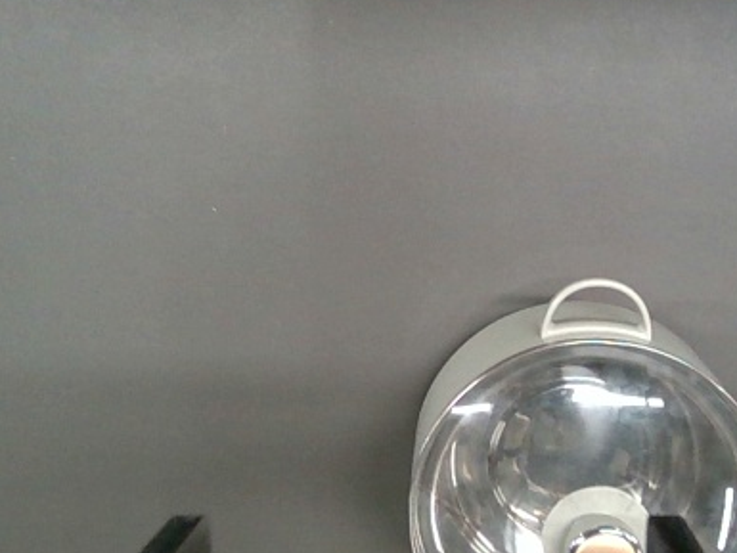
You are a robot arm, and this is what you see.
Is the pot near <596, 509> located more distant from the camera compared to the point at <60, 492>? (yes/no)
no
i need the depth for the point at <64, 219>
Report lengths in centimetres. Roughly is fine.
about 63 centimetres
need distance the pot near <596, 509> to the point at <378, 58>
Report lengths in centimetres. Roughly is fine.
about 36 centimetres
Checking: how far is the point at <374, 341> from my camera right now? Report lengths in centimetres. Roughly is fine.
about 61 centimetres
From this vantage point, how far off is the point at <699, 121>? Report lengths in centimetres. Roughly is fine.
about 55 centimetres
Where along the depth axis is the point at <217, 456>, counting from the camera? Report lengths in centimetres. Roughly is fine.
about 64 centimetres
